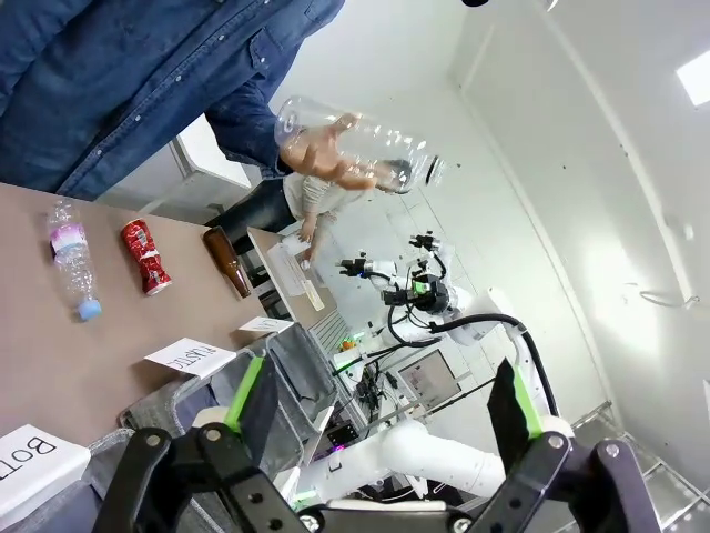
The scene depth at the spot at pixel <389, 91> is 3.2m.
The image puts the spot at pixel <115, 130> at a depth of 0.5m.
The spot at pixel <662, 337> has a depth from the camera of 2.0m.
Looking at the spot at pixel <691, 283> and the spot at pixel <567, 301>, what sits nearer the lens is the spot at pixel <691, 283>.
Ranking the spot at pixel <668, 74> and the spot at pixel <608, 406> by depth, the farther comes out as the spot at pixel <608, 406>.
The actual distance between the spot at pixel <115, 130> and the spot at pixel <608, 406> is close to 4.2m.
